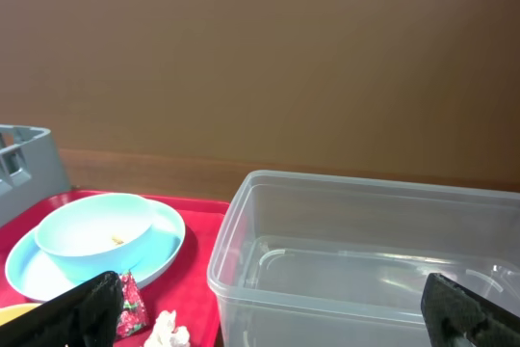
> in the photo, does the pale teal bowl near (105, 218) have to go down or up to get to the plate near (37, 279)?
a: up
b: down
b: down
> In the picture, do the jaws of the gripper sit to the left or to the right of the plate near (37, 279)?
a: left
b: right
b: right
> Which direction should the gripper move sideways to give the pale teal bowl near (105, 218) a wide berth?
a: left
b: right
b: right
